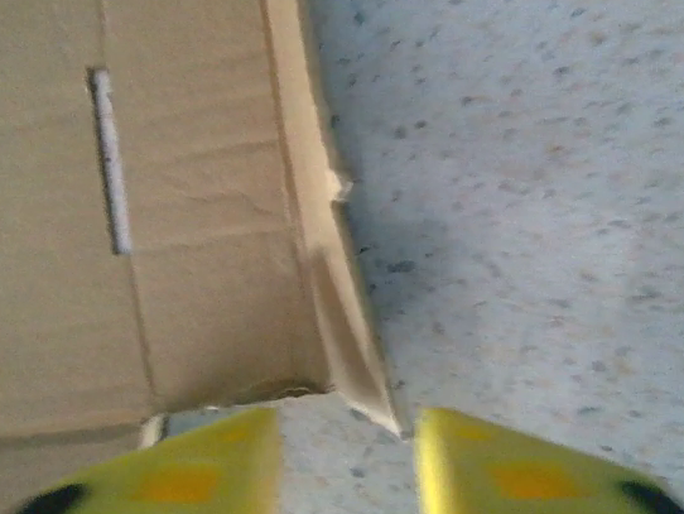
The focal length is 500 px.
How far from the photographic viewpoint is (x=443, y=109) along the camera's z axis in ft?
0.46

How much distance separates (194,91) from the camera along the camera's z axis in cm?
14.9

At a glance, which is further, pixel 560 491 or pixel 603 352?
pixel 603 352

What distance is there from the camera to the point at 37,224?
15.5 cm

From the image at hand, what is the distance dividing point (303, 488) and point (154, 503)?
0.305 feet

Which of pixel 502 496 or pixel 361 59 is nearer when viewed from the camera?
pixel 502 496

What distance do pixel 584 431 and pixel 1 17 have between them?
0.22 metres

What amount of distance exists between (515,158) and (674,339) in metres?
0.07

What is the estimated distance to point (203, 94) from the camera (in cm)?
14.9

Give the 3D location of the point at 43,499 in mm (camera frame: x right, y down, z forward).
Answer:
(-37, 30, 62)

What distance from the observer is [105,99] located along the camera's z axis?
0.15 meters

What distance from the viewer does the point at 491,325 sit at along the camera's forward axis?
0.459 ft

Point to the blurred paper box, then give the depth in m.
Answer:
(188, 257), 0.150 m

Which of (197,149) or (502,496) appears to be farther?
(197,149)

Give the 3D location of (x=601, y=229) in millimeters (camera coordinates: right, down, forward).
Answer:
(72, -8, 136)

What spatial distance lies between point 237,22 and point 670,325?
152 millimetres

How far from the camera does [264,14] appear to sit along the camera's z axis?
14.7 centimetres

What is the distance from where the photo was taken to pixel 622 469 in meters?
0.07
